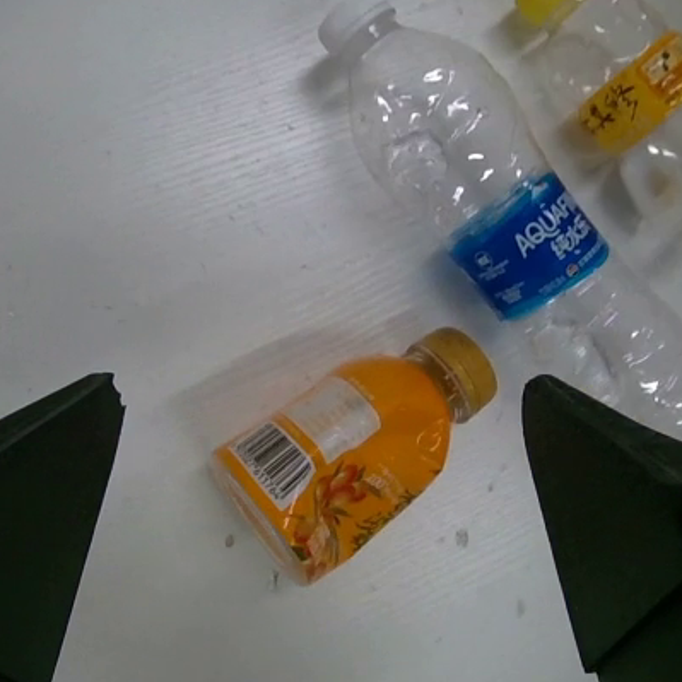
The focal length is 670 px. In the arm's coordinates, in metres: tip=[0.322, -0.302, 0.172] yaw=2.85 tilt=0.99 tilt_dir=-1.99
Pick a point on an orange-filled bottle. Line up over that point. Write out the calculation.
Orange-filled bottle: pixel (349, 457)
Where the gripper would land: (266, 381)
Error right in the picture: about 0.026 m
Error up in the picture: about -0.028 m
Picture right, in the arm's axes = (cos(yaw), sin(yaw)) = (cos(2.85), sin(2.85)) = (-0.958, 0.287)
Picture up, in the arm's axes = (-sin(yaw), cos(yaw)) = (-0.287, -0.958)
Move = error right * picture right + error up * picture up = 0.026 * (-0.958, 0.287) + (-0.028) * (-0.287, -0.958) = (-0.017, 0.034) m
Goal = tip + move = (0.322, -0.302) + (-0.017, 0.034) = (0.305, -0.268) m
Distance to move = sqrt((-0.017)^2 + 0.034^2) = 0.038 m
Already lined up (within 0.02 m)? 0.038 >= 0.02, so no
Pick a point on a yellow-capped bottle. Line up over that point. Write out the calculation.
Yellow-capped bottle: pixel (648, 110)
Where the gripper would land: (266, 381)
Error right in the picture: about 0.159 m
Error up in the picture: about 0.115 m
Picture right, in the arm's axes = (cos(yaw), sin(yaw)) = (cos(2.85), sin(2.85)) = (-0.958, 0.287)
Picture up, in the arm's axes = (-sin(yaw), cos(yaw)) = (-0.287, -0.958)
Move = error right * picture right + error up * picture up = 0.159 * (-0.958, 0.287) + 0.115 * (-0.287, -0.958) = (-0.185, -0.065) m
Goal = tip + move = (0.322, -0.302) + (-0.185, -0.065) = (0.137, -0.367) m
Distance to move = sqrt((-0.185)^2 + (-0.065)^2) = 0.196 m
Already lined up (within 0.02 m)? 0.196 >= 0.02, so no
